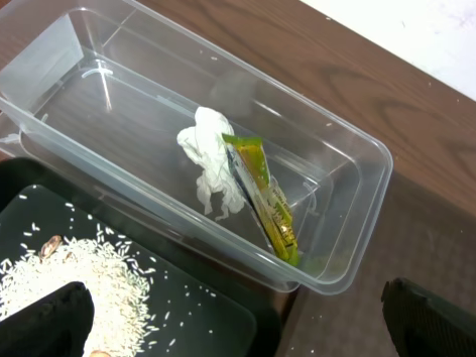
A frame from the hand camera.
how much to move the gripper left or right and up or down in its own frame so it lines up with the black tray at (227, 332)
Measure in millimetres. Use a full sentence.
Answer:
The sideways and vertical offset from the gripper's axis to the black tray at (227, 332) is 7 mm to the left and 176 mm down.
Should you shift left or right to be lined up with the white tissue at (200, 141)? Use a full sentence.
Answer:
The lateral correction needed for the white tissue at (200, 141) is to the left.
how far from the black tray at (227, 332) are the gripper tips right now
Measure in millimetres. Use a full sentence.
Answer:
The straight-line distance between the gripper tips and the black tray at (227, 332) is 220 mm.
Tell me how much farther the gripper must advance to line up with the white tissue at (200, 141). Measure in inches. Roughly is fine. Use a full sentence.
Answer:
To be level with the white tissue at (200, 141), the gripper must still advance 9 in.
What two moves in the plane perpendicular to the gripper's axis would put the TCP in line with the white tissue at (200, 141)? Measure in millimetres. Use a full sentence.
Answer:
Aligning the claw with the white tissue at (200, 141) in the gripper frame takes 33 mm to the left and 30 mm down.
